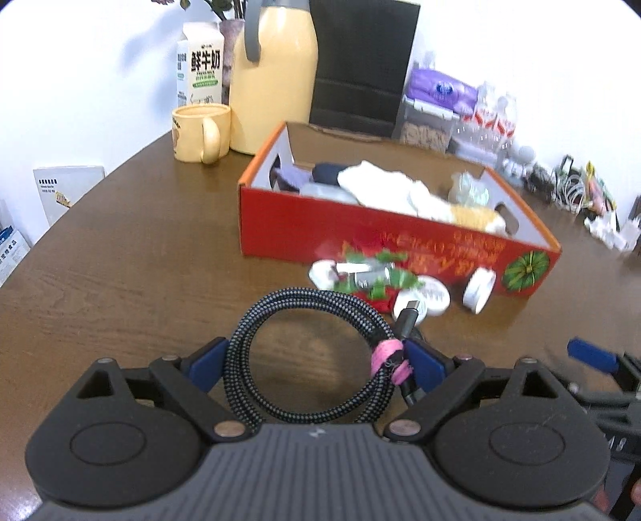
<question>What distance separates the spot at pixel column 543, row 168 from the camera? Use centimeters. Tell me briefly.</question>
<answer>Around 59.7 centimeters.</answer>
<question>In terms of distance from the camera, by what margin does the spot at pixel column 352, row 134 exceed the spot at pixel column 303, row 247? Use centimeters. Tell me briefly.</question>
<answer>Approximately 14.6 centimeters.</answer>
<question>For this image, determine the depth of the spot at pixel column 143, row 255. Use centimeters. Tell me briefly.</question>
<answer>25.2 centimeters from the camera.</answer>
<question>What is the depth value of the spot at pixel column 277, row 419? Use centimeters. Tell me briefly.</question>
<answer>It's roughly 13.1 centimeters from the lens.</answer>
<question>How much further away from here is the spot at pixel column 75, row 186 than the spot at pixel column 230, row 39? Use centimeters. Tell me briefly.</question>
<answer>33.5 centimeters behind.</answer>
<question>What is the direct line distance between the spot at pixel column 277, row 419 and the spot at pixel column 352, row 134? Use centimeters. Tell me briefly.</question>
<answer>Roughly 38.7 centimeters.</answer>
<question>what is distance between the spot at pixel column 303, row 247 and the spot at pixel column 75, row 186
Use centimeters. Tell me briefly.</question>
<answer>That's roughly 100.4 centimeters.</answer>
